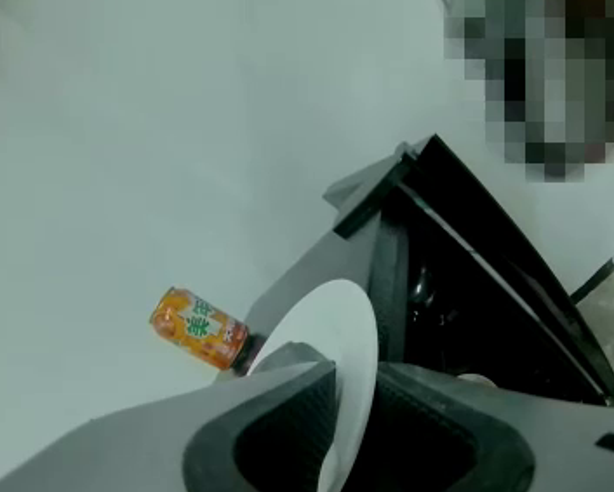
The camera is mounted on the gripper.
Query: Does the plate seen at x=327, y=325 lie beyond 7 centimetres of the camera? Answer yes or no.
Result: Yes
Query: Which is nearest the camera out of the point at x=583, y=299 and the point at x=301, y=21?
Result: The point at x=301, y=21
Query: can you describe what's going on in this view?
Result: a gripper with dark padded fingers is holding a white, round-edged item over a pale surface. an orange can with a green and white logo lies on its side to the left, and there's an open black container on the right. the top right corner has been pixelated.
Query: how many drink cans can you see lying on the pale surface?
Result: there's just one can.
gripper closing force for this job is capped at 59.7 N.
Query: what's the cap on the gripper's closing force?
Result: it's capped at 59.7 N.
